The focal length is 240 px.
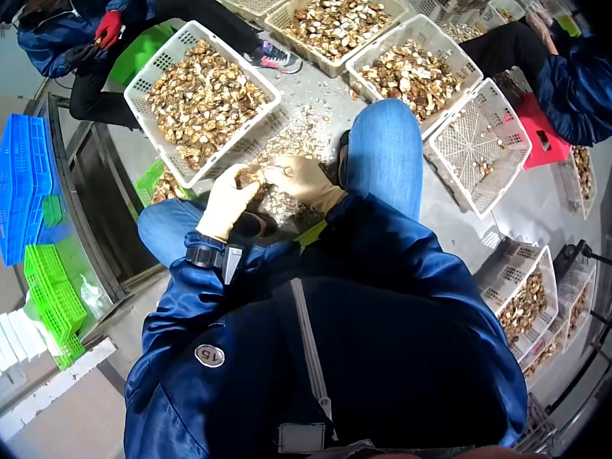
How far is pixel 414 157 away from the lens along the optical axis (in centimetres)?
34.9

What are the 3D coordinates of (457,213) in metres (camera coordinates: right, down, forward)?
(0.616, -0.058, 0.806)

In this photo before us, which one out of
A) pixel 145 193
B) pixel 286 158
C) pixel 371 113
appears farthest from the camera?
pixel 145 193

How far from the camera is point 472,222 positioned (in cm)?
80.1

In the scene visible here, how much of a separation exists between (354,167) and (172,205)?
1.282 feet

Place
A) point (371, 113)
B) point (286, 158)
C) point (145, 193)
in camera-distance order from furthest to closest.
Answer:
point (145, 193) > point (286, 158) > point (371, 113)

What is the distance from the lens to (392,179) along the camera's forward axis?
36.2 cm

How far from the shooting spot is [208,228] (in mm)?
365

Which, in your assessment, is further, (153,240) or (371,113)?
(153,240)

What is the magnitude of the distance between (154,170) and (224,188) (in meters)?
0.63

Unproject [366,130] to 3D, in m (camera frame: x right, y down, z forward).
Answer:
(0.105, -0.167, 0.366)

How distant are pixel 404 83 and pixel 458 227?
59.1cm

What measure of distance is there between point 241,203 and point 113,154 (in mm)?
921

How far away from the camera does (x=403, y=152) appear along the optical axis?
0.34m

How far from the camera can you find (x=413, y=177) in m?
0.36

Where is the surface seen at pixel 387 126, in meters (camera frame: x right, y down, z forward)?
(0.133, -0.164, 0.337)

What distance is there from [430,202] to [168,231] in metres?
0.86

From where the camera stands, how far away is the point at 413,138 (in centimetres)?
33.8

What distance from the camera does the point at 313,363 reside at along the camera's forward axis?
0.573 feet

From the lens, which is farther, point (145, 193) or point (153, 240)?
point (145, 193)

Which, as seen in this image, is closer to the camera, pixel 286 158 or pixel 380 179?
pixel 380 179

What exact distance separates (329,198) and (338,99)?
0.59 m

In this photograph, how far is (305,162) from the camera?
390 mm
